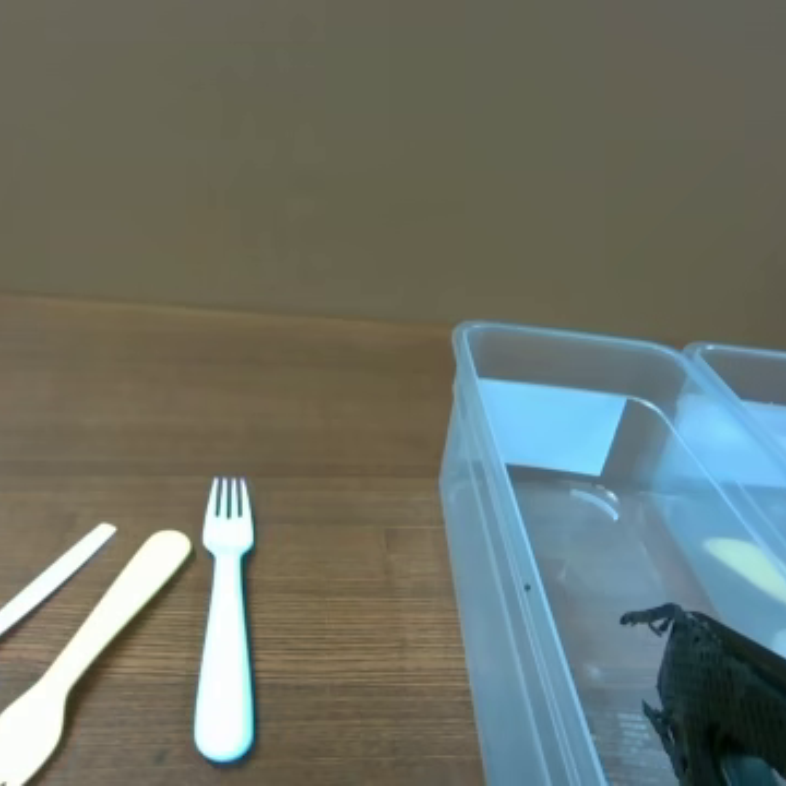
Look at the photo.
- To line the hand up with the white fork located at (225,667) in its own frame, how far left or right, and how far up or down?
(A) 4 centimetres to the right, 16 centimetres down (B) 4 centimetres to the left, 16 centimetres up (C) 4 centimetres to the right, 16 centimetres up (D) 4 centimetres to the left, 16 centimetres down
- D
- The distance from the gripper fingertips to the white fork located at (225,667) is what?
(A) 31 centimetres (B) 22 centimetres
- B
